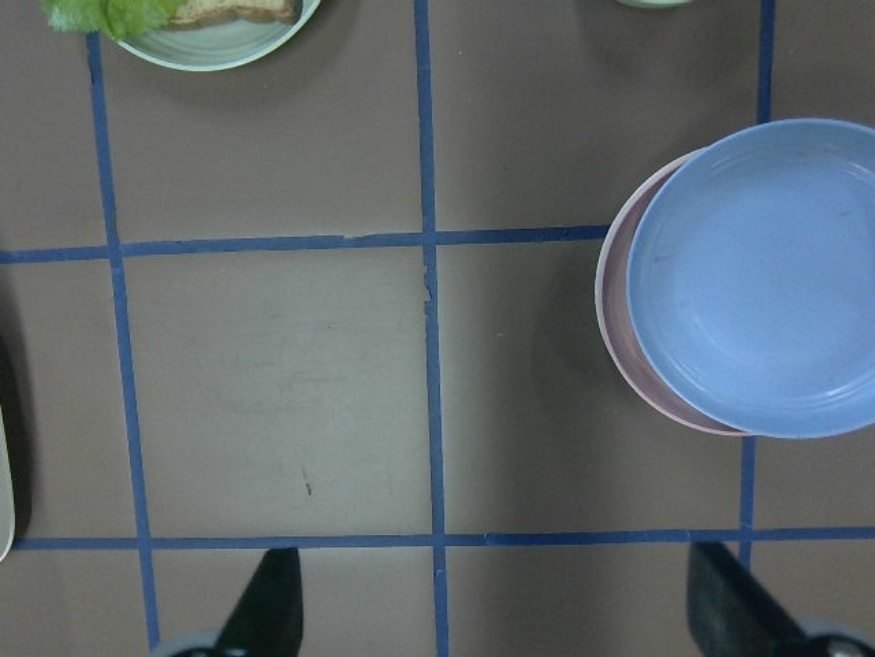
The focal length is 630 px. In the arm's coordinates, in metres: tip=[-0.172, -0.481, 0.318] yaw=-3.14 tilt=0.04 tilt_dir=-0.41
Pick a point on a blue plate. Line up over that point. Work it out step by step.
Blue plate: pixel (752, 281)
Spot straight below the gripper: (475, 363)
Gap right in the picture ~ 0.187 m
Gap up in the picture ~ 0.061 m
Picture right, in the arm's axes = (cos(yaw), sin(yaw)) = (cos(-3.14), sin(-3.14)) = (-1.000, -0.002)
Picture up, in the arm's axes = (-sin(yaw), cos(yaw)) = (0.002, -1.000)
Move = gap right * picture right + gap up * picture up = 0.187 * (-1.000, -0.002) + 0.061 * (0.002, -1.000) = (-0.187, -0.061) m
Goal = tip + move = (-0.172, -0.481) + (-0.187, -0.061) = (-0.359, -0.542) m
Distance to move = sqrt((-0.187)**2 + (-0.061)**2) = 0.197 m
Lined up before moving (within 0.02 m)? 0.197 >= 0.02, so no
